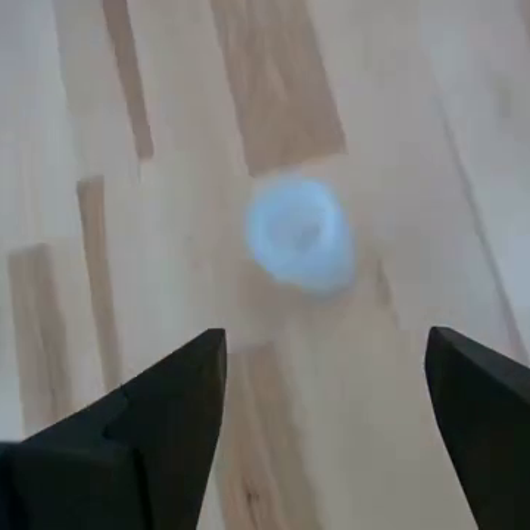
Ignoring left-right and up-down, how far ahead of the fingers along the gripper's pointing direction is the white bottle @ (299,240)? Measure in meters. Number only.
0.04
